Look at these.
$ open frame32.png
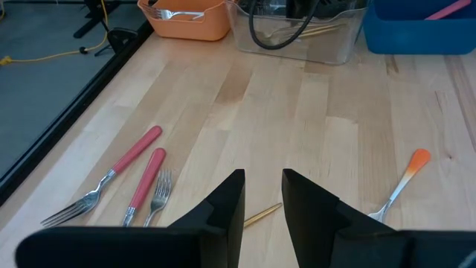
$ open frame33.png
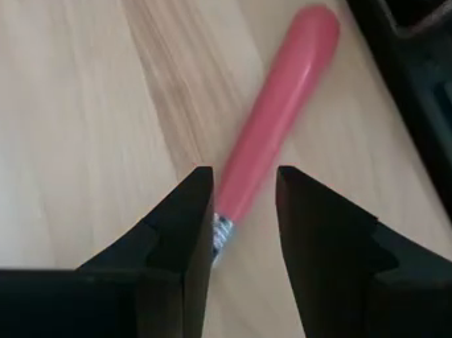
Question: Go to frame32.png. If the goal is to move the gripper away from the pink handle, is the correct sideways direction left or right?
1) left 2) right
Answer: 2

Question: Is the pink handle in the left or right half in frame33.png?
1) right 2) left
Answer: 1

